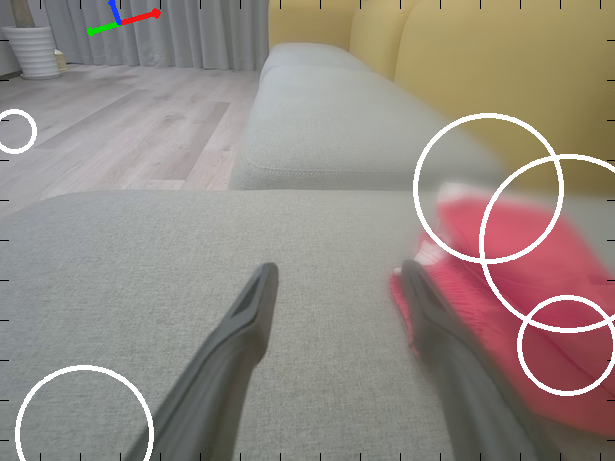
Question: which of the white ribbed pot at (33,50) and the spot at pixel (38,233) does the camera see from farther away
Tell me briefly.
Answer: Probably the white ribbed pot at (33,50).

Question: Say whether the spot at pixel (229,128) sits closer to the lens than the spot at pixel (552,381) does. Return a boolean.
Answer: False

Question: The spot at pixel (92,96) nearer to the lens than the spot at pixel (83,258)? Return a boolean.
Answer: False

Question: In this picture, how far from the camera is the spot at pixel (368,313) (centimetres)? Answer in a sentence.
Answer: The depth is 22.1 cm.

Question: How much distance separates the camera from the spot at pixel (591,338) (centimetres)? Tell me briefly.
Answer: 13.1 cm.

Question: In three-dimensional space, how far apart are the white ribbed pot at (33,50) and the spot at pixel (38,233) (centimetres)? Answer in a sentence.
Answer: I'd say 330.5 cm.

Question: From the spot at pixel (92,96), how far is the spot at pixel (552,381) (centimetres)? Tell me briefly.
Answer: approx 284.2 cm

